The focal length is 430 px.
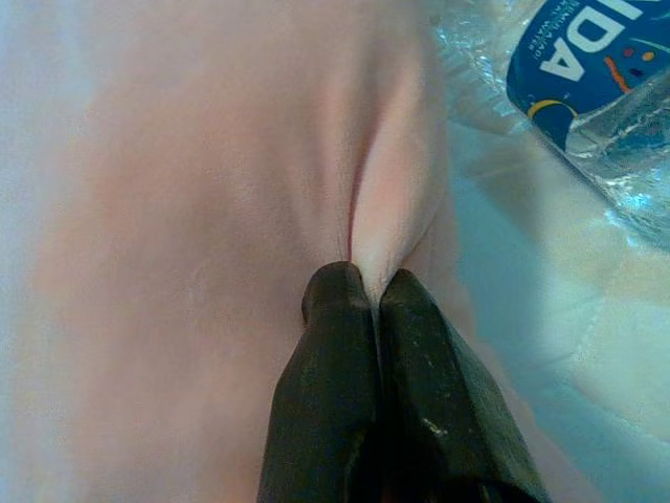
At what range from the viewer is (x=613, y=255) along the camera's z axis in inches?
5.46

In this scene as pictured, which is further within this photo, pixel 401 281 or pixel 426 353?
pixel 401 281

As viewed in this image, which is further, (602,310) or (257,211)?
(602,310)

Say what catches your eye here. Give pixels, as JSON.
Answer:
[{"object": "water bottle", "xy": [585, 72]}]

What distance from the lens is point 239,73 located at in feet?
0.363

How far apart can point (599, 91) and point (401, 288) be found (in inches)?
3.85

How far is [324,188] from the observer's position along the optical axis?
0.346 feet

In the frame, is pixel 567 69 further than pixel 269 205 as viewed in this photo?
Yes

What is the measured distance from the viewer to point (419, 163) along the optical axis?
0.342ft

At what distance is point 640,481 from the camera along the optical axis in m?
0.119

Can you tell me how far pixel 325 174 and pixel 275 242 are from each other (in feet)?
0.069

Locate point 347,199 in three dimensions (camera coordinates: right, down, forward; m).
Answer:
(0.003, -0.012, 0.104)

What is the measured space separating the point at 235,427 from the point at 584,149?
0.136m

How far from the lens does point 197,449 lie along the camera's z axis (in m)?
0.083

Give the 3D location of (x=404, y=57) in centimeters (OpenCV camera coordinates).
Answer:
(1.9, -5.1, 11.5)

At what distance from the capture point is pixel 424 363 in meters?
0.064

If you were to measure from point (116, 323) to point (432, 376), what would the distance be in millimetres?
73

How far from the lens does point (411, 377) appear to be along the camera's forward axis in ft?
0.204
